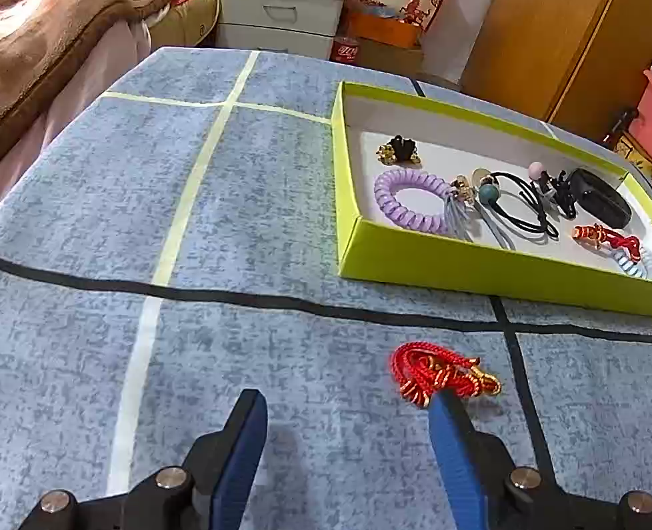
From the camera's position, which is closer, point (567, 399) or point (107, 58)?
point (567, 399)

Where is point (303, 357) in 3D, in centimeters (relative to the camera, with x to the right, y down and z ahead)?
(-0.8, 3.4, 15.0)

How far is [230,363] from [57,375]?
6.6cm

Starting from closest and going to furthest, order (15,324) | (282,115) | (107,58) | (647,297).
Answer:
(15,324) < (647,297) < (282,115) < (107,58)

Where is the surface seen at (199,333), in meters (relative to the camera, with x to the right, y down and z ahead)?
(-0.048, 0.025, 0.147)

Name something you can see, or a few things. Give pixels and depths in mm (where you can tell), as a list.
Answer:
- red cord bracelet (435,370)
- green tray (485,271): 177 mm
- cloth-covered table (151,333): 142 mm
- purple coil tie (409,200)

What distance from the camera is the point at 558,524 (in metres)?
0.055

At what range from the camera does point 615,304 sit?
20.0 centimetres

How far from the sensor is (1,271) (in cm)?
14.0

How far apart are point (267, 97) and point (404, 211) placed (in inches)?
5.95

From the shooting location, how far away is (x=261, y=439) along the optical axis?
0.105 meters

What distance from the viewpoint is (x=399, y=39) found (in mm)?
1394

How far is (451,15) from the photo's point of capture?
147.8 centimetres

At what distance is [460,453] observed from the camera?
3.31 inches

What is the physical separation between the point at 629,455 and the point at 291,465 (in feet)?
0.526

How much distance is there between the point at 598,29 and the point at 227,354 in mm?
1154

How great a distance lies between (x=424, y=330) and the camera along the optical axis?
170mm

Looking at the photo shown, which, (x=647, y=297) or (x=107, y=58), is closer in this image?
(x=647, y=297)
